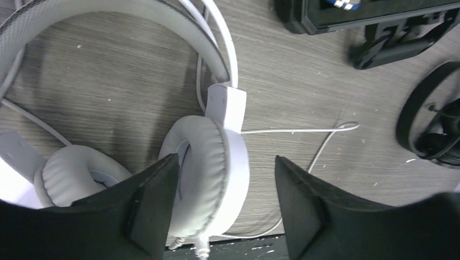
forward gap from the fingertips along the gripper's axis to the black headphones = 5.9 inches.
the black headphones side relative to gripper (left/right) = Right.
